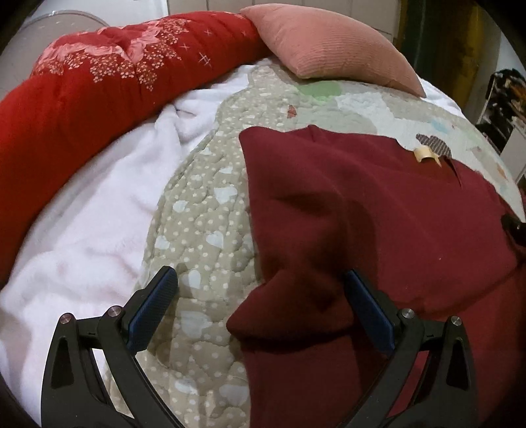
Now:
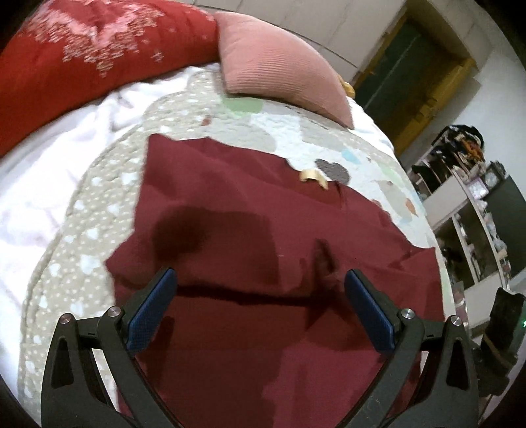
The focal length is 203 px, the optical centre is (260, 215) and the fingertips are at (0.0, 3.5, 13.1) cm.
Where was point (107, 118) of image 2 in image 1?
[171, 130]
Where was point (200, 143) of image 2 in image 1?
[307, 133]
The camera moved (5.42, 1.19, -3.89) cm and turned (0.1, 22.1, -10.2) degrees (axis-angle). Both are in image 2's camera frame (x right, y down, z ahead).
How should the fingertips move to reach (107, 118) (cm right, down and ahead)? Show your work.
Same point in image 1: (171, 130)
Lens distortion: too large to triangulate
Estimated depth ≈ 18.3 cm
Right of the camera ≈ -19.7 cm
Down from the camera ≈ -12.5 cm
Offset = (right, down, depth) - fingertips = (-19.7, -12.5, 18.3) - (0.0, 3.5, 13.1) = (-19.7, -16.0, 5.2) cm
Between the fingers? no
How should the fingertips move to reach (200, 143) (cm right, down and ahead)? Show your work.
Same point in image 1: (307, 133)
Lens distortion: too large to triangulate
Estimated depth ≈ 21.1 cm
Right of the camera ≈ -6.8 cm
Down from the camera ≈ -8.1 cm
Offset = (right, down, depth) - fingertips = (-6.8, -8.1, 21.1) - (0.0, 3.5, 13.1) = (-6.8, -11.6, 8.0) cm
Between the fingers? no
